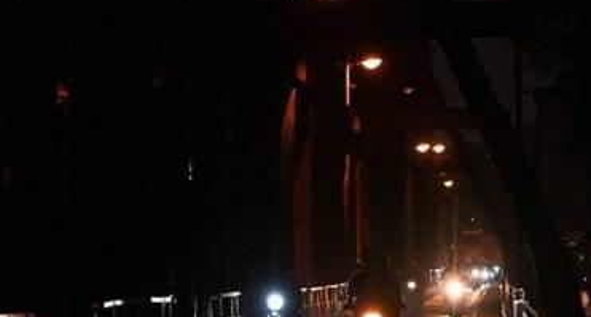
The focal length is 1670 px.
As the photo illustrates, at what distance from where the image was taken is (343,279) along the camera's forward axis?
52064 mm

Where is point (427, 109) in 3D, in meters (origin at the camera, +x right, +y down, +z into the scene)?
(4.67, -1.74, 59.09)

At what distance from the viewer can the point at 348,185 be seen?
52264mm

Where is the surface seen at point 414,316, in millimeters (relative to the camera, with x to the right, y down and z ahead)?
(4740, 6257, 66363)

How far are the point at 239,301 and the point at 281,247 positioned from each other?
2.44 metres

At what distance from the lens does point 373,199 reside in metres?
72.8

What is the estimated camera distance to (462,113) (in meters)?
58.5

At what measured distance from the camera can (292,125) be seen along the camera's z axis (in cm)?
3532

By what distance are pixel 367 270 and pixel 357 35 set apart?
131 inches

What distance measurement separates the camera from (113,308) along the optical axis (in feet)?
58.9

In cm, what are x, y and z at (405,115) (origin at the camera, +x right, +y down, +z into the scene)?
(376, -147, 5725)

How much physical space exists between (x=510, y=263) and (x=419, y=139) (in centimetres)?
685

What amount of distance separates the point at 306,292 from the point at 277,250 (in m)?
8.39

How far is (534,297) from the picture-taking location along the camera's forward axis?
3746 centimetres

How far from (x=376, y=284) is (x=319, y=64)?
26359 mm

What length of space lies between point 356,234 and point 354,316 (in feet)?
107

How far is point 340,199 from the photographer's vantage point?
51.2m

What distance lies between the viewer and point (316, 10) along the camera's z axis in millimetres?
23415
